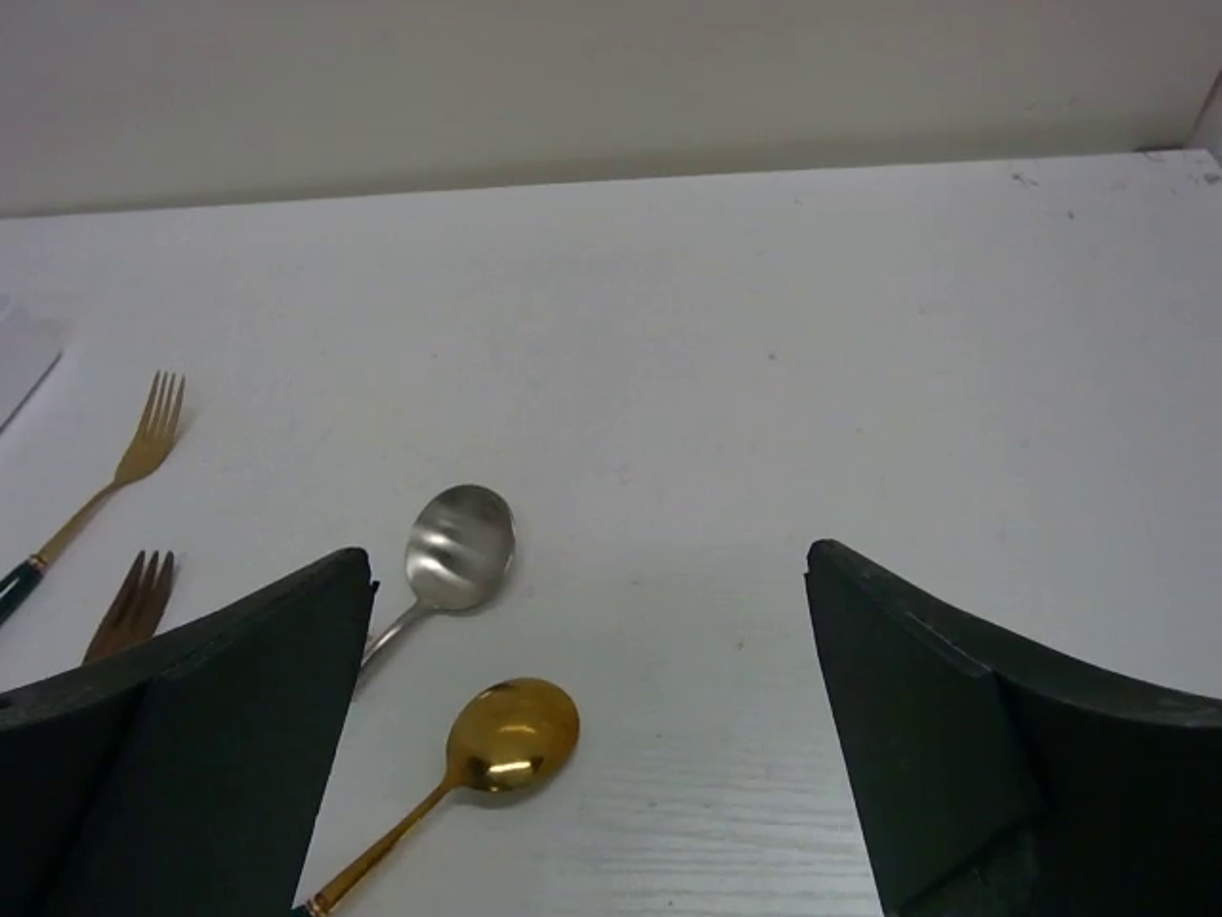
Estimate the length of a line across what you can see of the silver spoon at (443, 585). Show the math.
Physical span ~ 3.5 cm
Endpoints: (406, 571), (486, 601)
Span in the image = sqrt((486 - 406)**2 + (601 - 571)**2) = 85 px
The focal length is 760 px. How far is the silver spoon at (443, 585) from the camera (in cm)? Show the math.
Distance = focal length * physical span / span in the image = 760 * 3.5 / 85 = 31.3 cm
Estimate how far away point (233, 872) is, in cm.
9.5
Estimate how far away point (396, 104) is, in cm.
46.6
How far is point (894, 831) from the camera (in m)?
0.104
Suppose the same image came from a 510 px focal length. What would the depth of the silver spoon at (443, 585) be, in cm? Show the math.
Distance = focal length * physical span / span in the image = 510 * 3.5 / 85 = 21.0 cm
